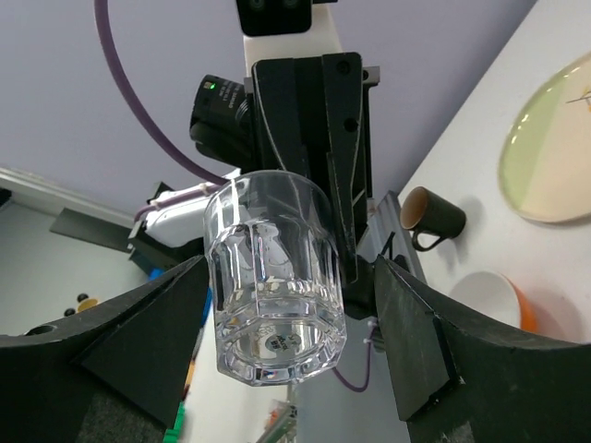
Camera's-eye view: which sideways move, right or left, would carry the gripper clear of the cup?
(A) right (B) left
B
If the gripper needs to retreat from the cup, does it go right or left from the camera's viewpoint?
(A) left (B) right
A
